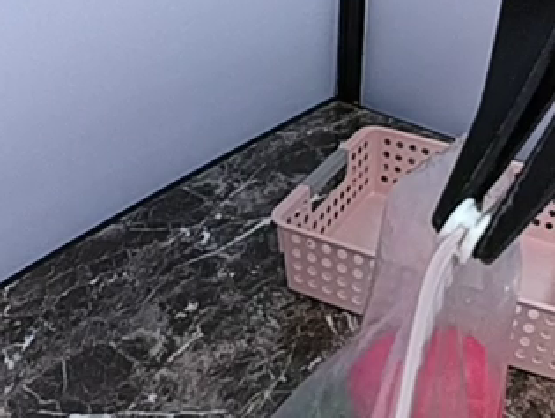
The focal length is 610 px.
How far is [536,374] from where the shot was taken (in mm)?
460

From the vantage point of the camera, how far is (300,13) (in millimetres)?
830

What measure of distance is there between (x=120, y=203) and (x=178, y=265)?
149 mm

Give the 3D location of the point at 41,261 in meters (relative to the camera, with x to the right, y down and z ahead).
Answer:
(-0.259, 0.058, 0.629)

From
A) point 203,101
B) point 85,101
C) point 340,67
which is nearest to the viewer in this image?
point 85,101

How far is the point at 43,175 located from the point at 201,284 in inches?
8.24

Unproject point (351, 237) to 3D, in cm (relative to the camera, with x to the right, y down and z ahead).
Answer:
(7.6, 2.9, 62.1)

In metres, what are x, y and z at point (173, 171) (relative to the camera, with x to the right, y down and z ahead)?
(-0.131, -0.046, 0.756)

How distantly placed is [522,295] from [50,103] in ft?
1.661

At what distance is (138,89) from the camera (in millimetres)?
671

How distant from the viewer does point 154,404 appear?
459 millimetres

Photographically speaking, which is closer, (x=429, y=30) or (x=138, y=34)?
(x=138, y=34)

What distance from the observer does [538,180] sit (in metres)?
0.138

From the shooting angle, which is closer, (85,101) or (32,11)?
(32,11)

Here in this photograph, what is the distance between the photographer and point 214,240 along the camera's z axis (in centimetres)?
63.6

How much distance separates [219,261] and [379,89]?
18.90 inches

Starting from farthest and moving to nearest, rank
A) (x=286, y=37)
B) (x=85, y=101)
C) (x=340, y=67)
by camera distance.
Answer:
(x=340, y=67) > (x=286, y=37) > (x=85, y=101)

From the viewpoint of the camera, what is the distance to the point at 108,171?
0.677 metres

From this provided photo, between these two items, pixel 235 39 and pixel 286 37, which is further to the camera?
pixel 286 37

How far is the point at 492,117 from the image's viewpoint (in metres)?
0.143

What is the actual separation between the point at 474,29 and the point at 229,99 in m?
0.355

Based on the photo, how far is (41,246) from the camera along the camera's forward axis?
2.091ft

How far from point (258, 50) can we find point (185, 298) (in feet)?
1.245
